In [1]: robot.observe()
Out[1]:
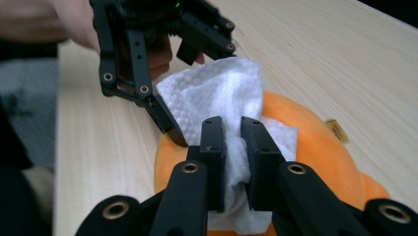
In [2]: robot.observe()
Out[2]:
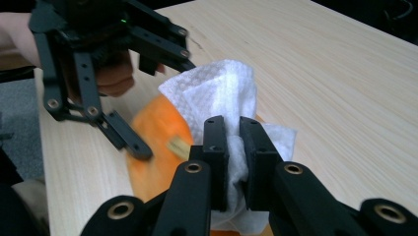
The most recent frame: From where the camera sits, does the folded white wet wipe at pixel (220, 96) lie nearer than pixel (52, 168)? Yes.
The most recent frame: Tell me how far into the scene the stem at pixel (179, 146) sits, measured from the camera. About 11.3 cm.
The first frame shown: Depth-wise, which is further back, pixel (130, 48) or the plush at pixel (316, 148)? Pixel (130, 48).
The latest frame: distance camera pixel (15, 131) About 113.0 cm.
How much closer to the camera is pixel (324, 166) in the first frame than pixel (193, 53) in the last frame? 26.6 cm.
